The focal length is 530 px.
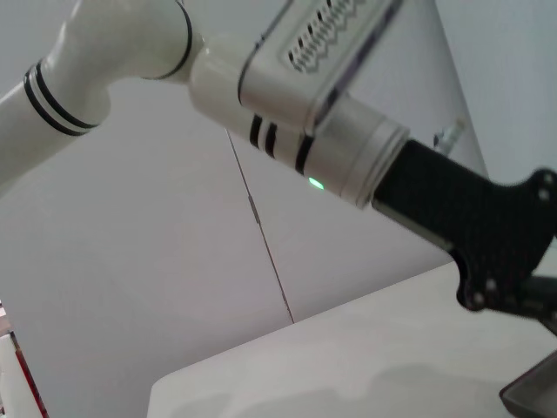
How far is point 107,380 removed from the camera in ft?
2.547

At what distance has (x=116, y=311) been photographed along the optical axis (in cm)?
77.3

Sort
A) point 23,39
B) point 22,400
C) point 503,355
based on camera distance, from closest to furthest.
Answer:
point 503,355 → point 23,39 → point 22,400

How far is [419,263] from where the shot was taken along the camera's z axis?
2.744 ft

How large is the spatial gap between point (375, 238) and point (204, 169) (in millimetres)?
285

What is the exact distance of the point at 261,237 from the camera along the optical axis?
80.0cm

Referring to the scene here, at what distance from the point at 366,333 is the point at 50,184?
18.73 inches

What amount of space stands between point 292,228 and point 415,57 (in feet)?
1.039

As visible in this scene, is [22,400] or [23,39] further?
[22,400]

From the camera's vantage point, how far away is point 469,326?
1.940 ft

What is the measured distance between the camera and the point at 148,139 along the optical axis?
0.755 meters

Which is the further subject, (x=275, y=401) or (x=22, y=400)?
(x=22, y=400)

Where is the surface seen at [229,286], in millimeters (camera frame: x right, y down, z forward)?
(-83, 116, 799)

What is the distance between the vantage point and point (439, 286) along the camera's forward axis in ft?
2.454

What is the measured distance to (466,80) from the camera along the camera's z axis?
0.781m

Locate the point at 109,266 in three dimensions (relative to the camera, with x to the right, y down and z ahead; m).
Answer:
(-0.253, 0.080, 0.766)

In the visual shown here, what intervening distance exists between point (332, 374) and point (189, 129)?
1.297 ft

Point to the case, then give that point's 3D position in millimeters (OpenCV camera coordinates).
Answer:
(534,395), at (203, 150, 432)
